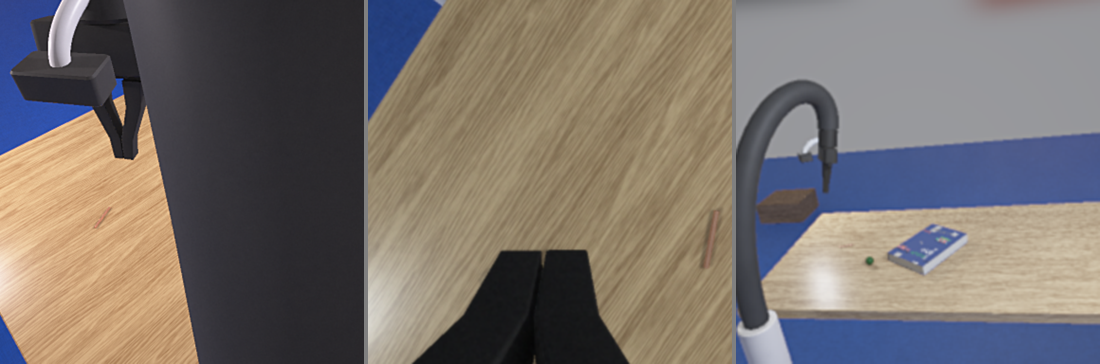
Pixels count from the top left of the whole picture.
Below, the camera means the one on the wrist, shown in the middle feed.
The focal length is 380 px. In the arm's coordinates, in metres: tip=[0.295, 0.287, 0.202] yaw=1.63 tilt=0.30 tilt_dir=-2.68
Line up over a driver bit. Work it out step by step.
Driver bit: pixel (711, 239)
Going straight down, the gripper lands at: (606, 190)
Gap right in the image: about 0.083 m
Gap up in the image: about -0.036 m
Image right, in the arm's axes = (cos(yaw), sin(yaw)) = (cos(1.63), sin(1.63)) = (-0.059, 0.998)
Image up, in the arm's axes = (-sin(yaw), cos(yaw)) = (-0.998, -0.059)
Move = gap right * image right + gap up * image up = 0.083 * (-0.059, 0.998) + (-0.036) * (-0.998, -0.059) = (0.031, 0.085) m
Target = tip + move = (0.295, 0.287) + (0.031, 0.085) = (0.326, 0.372) m
Distance to move = sqrt(0.031^2 + 0.085^2) = 0.090 m
Lined up before moving (within 0.02 m)? 0.090 >= 0.02, so no
